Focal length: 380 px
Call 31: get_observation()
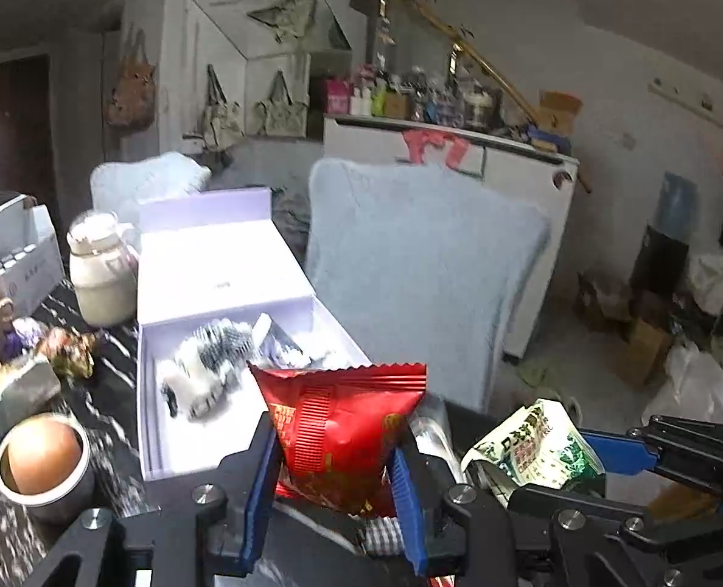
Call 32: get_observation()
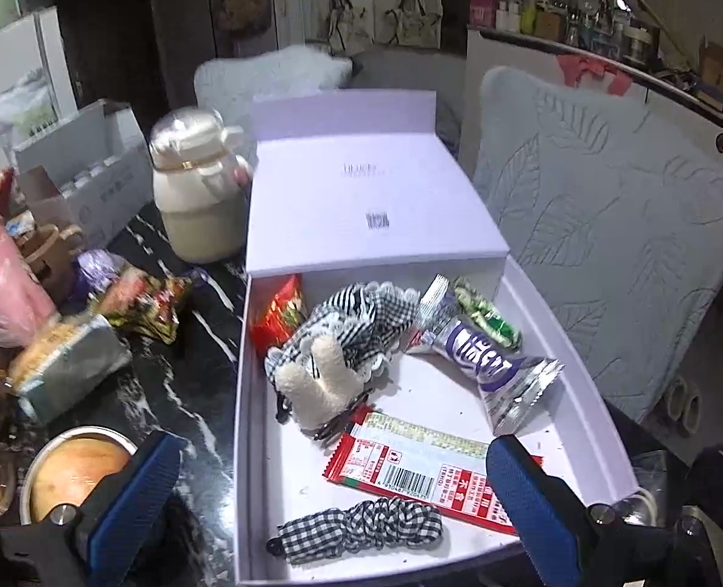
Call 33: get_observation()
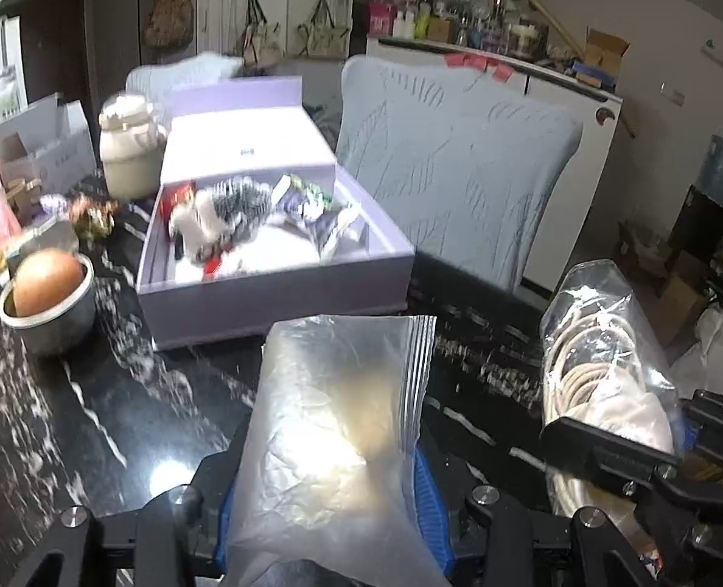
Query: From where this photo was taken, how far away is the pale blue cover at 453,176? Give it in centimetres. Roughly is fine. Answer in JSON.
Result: {"result_cm": 61}
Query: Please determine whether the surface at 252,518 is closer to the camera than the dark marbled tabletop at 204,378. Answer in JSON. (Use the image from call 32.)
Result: {"result": true}
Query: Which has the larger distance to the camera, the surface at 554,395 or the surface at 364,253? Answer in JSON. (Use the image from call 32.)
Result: {"result": "surface at 364,253"}
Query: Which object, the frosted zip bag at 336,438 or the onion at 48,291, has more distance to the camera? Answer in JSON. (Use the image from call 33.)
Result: {"result": "onion"}
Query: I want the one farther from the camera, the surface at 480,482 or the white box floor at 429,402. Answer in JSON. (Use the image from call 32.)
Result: {"result": "white box floor at 429,402"}
